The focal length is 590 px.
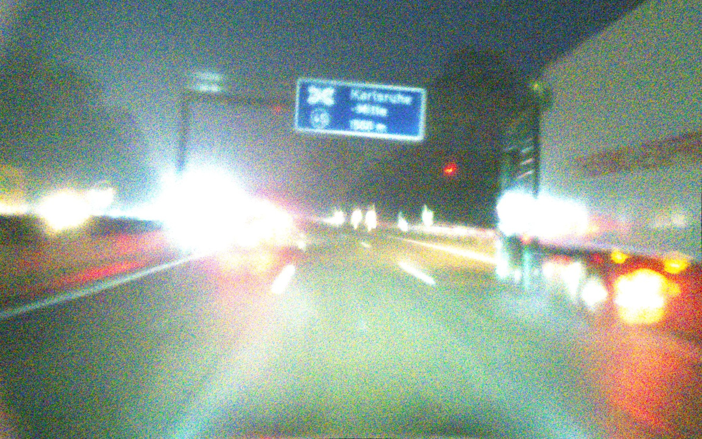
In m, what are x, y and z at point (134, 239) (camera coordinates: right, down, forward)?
(-7.16, 0.71, 18.97)

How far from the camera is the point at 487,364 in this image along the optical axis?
20.7ft

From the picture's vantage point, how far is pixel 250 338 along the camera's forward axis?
24.9 feet

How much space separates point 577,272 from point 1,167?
4182 cm

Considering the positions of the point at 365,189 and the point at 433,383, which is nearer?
the point at 433,383

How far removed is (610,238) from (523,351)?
2230 mm

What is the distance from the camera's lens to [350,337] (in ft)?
25.2

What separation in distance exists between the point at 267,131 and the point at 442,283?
58.5ft

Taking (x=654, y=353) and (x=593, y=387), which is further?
(x=654, y=353)

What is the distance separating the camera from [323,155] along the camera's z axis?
1183 inches

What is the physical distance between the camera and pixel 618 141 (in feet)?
25.6

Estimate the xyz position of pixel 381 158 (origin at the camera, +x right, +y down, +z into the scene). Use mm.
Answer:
(1256, -2783, 30180)

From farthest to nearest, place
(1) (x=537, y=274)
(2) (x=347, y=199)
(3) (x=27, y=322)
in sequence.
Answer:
1. (2) (x=347, y=199)
2. (1) (x=537, y=274)
3. (3) (x=27, y=322)

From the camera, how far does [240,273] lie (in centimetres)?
1620

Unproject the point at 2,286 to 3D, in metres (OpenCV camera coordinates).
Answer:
(-6.66, 1.27, 11.10)

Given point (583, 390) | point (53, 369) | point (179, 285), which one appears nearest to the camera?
point (583, 390)

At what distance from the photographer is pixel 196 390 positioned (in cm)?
530

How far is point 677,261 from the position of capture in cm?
647

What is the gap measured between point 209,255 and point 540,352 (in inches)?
746

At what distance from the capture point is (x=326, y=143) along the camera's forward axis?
29.9 metres

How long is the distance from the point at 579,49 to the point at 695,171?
11.7 feet

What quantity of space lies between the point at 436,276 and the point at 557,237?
18.3 ft

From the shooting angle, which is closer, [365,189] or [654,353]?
[654,353]
